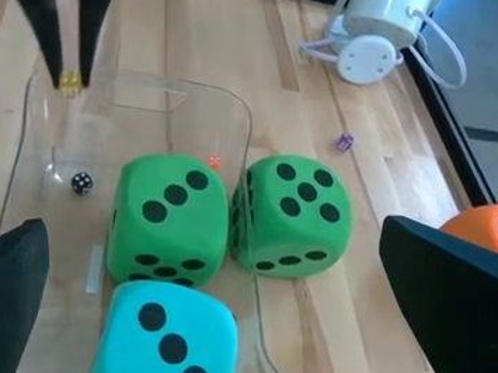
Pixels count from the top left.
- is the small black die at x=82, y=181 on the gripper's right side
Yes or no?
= No
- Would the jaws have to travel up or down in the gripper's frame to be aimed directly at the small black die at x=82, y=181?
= Down
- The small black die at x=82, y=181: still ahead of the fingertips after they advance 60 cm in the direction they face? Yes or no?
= No
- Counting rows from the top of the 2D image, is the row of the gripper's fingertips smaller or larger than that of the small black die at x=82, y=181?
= Larger
